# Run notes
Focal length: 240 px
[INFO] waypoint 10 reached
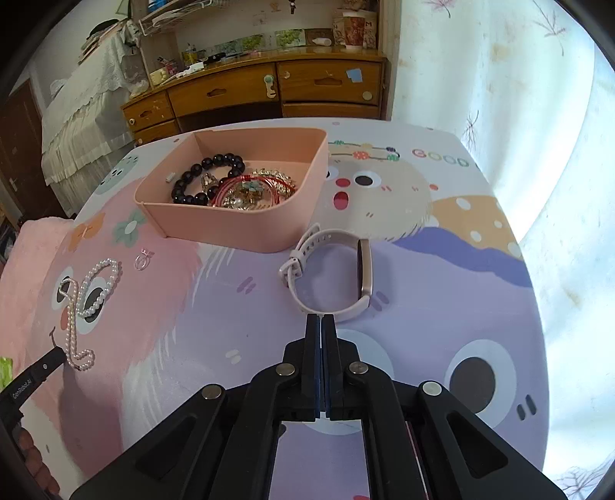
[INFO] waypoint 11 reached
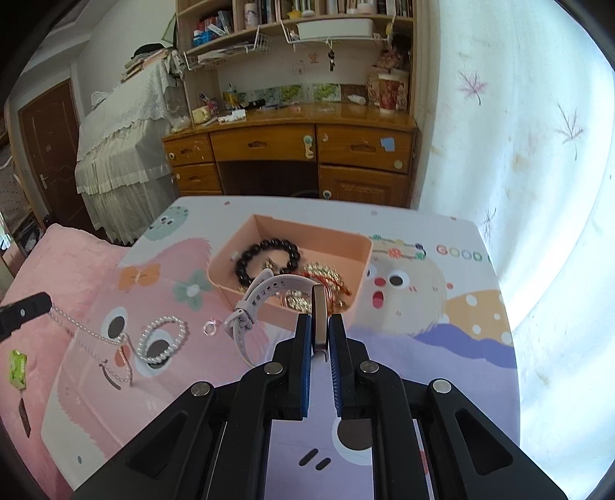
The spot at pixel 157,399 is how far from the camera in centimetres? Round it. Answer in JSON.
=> {"result_cm": 19}
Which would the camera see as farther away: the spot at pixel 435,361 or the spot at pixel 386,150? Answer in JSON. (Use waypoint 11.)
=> {"result": "spot at pixel 386,150"}
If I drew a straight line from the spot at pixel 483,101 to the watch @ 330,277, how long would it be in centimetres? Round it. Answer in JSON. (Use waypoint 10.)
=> {"result_cm": 30}
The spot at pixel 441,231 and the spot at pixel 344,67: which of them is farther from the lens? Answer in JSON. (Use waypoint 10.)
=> {"result": "spot at pixel 344,67"}
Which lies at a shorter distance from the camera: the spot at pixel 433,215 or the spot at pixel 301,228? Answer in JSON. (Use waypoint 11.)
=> {"result": "spot at pixel 301,228"}
